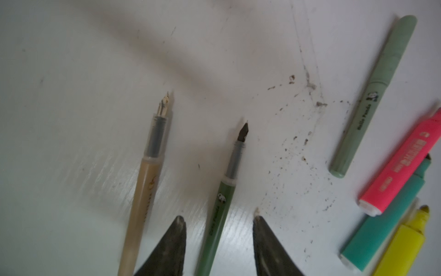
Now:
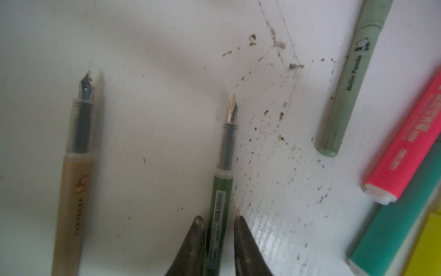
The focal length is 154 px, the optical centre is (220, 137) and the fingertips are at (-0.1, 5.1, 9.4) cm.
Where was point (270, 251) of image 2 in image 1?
[286, 245]
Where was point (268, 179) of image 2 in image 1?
[290, 189]
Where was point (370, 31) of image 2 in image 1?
[379, 87]
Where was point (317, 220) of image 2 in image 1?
[321, 223]
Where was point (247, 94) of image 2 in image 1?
[282, 122]
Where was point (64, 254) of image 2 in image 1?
[135, 235]
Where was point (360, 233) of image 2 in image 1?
[351, 235]
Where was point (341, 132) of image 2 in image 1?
[349, 160]
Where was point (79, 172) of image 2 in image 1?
[152, 173]
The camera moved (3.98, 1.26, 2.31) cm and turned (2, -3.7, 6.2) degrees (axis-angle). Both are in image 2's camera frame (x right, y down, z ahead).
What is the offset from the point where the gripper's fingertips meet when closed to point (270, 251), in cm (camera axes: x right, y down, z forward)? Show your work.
Match in image 1: (286, 245)
Lens distortion: small
Without the rotation = (286, 245) rotated by (-2, 3.7, -6.2) degrees = (312, 248)
Disparity in x = 312 - 270 = 42 px
Pixels from centre = 312 - 220 = 92 px
Depth = (focal length · move right - pixels from centre · move ahead) / disparity = (154 · 3.98 - 92 · 2.31) / 42 = (612.92 - 212.52) / 42 = 400.4 / 42 = 9.5 cm
Right of the camera ≈ 3.1 cm
Down from the camera ≈ 6.6 cm
From the fingertips = (right, down, depth) - fingertips = (3.1, 6.6, 9.5) - (-0.1, 5.1, 9.4) = (3.2, 1.5, 0.1) cm
Would the fingertips close on that exact spot? maybe
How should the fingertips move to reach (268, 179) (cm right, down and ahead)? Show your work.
Match in image 1: (290, 189)
Lens distortion: small
Without the rotation = (290, 189) rotated by (-2, 3.7, -6.2) degrees = (309, 188)
Disparity in x = 309 - 268 = 41 px
Pixels from centre = 309 - 220 = 89 px
Depth = (focal length · move right - pixels from centre · move ahead) / disparity = (154 · 3.98 - 89 · 2.31) / 41 = (612.92 - 205.59) / 41 = 407.33 / 41 = 9.9 cm
Right of the camera ≈ 3.1 cm
Down from the camera ≈ 2.5 cm
From the fingertips = (right, down, depth) - fingertips = (3.1, 2.5, 9.9) - (-0.1, 5.1, 9.4) = (3.2, -2.6, 0.5) cm
Would the fingertips close on that exact spot? no
